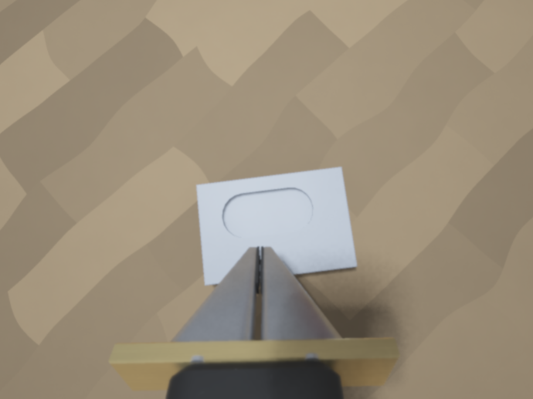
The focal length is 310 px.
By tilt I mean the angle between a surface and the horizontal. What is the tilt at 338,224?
0 degrees

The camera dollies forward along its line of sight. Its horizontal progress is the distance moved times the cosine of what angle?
82 degrees

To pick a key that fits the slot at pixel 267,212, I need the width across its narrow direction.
1.0 inches

